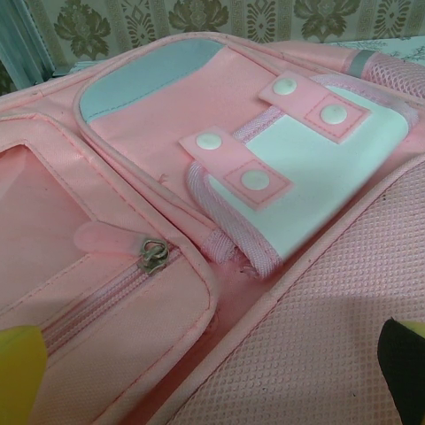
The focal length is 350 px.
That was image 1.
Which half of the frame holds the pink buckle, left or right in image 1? right
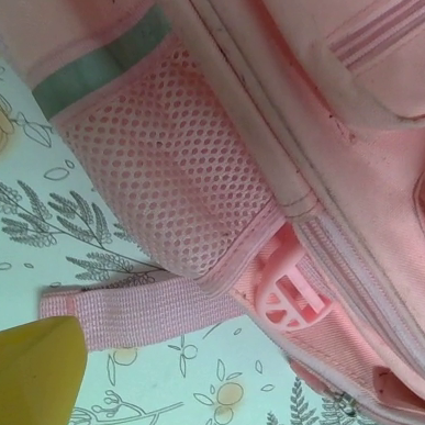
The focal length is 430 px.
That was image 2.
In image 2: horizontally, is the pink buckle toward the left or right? right
